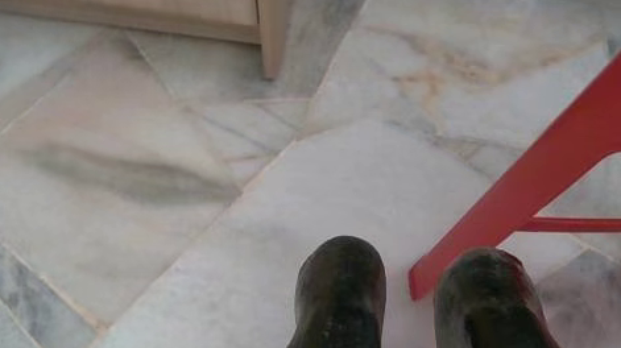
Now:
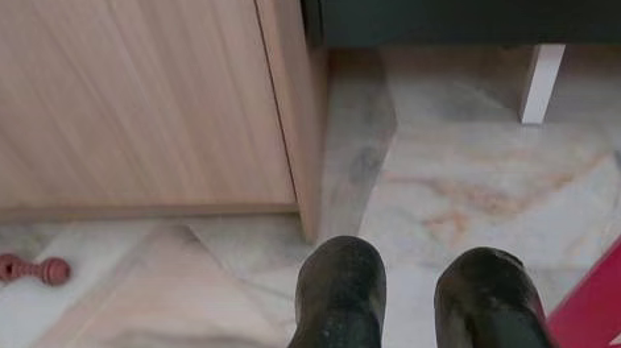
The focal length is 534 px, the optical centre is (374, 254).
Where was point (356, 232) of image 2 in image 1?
[320, 78]
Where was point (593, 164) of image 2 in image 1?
[584, 48]
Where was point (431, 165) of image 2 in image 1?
[413, 19]
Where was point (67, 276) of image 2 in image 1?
out of view
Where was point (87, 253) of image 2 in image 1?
[9, 51]
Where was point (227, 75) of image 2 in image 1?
out of view
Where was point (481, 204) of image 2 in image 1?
[460, 70]
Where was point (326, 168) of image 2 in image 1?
[297, 2]
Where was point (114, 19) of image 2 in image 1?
out of view
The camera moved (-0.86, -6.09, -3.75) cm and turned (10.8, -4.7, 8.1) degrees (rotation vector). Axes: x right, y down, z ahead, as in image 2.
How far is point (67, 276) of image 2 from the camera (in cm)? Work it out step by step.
Match in image 1: out of view, so can't triangulate
Estimated depth ≈ 76.3 cm
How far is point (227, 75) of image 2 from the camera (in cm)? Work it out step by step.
Match in image 1: out of view, so can't triangulate
Estimated depth ≈ 55.4 cm
